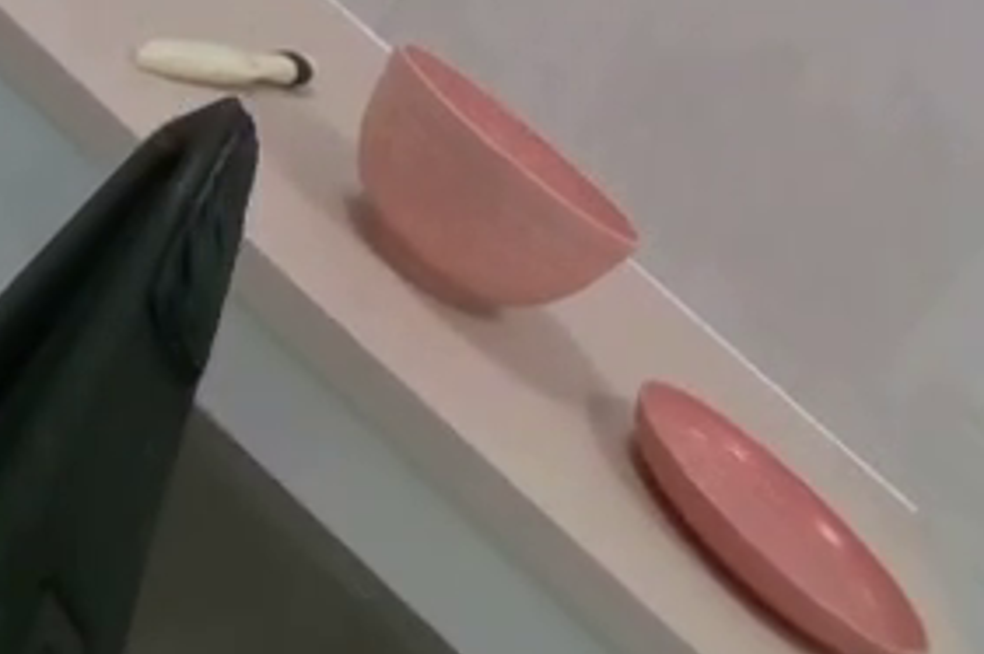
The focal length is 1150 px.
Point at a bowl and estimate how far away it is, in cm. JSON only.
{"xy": [488, 201], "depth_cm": 45.4}
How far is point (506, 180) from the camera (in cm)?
45.0
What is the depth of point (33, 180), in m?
0.42
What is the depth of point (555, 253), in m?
0.46
